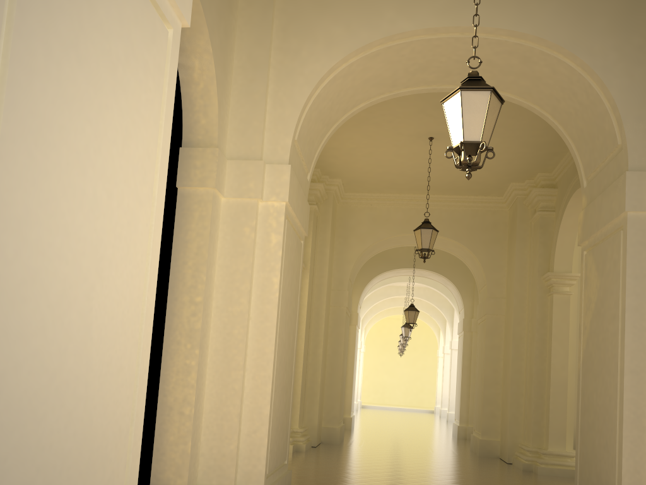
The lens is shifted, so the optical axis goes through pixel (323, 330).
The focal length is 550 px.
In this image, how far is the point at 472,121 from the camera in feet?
14.0

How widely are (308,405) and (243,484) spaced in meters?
7.54

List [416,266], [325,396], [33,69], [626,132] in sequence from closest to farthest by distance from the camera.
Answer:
[33,69]
[626,132]
[325,396]
[416,266]

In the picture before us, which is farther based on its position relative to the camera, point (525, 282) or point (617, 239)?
point (525, 282)

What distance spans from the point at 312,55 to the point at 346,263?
8.52 metres

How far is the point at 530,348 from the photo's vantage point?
41.4 feet

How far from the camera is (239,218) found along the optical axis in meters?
6.11

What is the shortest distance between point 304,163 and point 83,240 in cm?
524

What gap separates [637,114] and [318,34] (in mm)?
3571

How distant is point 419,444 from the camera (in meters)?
15.7

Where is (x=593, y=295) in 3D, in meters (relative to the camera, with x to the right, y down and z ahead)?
(3.21, -0.41, 6.56)

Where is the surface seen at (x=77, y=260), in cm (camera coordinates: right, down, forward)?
(-99, -28, 223)

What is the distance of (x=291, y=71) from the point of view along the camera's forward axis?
20.7 ft

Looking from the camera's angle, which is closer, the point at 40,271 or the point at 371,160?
the point at 40,271

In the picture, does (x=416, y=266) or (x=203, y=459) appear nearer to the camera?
(x=203, y=459)

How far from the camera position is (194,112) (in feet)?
19.4

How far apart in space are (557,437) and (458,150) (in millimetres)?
8940

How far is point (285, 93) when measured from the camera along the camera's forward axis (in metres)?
6.29

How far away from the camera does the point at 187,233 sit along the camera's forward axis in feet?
19.2

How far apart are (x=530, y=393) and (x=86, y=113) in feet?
38.8

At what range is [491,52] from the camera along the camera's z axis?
6509mm

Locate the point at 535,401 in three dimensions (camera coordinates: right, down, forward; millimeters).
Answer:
(4638, 1541, 12071)

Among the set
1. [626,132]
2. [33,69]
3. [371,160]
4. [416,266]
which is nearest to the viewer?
[33,69]
